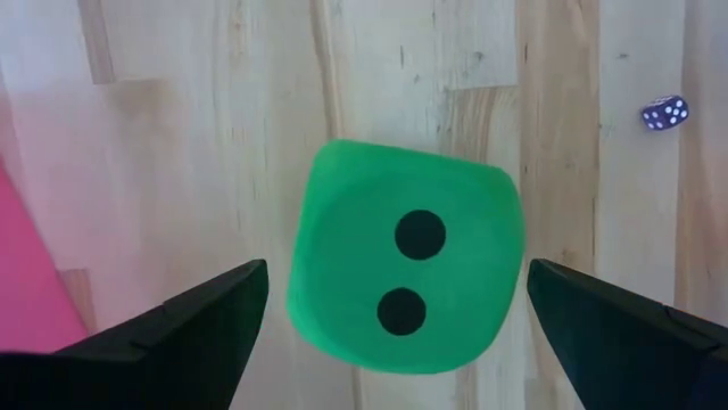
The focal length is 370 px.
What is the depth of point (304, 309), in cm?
12.5
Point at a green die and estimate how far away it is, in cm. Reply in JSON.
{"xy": [407, 255], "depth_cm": 12.1}
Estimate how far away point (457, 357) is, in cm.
12.7
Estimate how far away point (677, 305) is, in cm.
20.9
